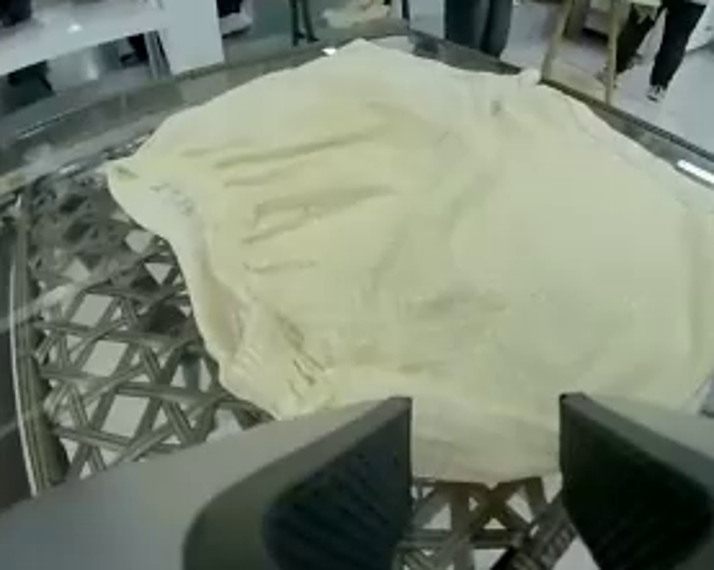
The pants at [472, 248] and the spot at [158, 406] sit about eighteen centimetres from each other.
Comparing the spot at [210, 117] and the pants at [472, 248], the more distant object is the spot at [210, 117].
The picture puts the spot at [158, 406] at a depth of nineteen centimetres.
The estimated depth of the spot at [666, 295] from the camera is eighteen centimetres.
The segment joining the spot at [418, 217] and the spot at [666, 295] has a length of sixteen centimetres.
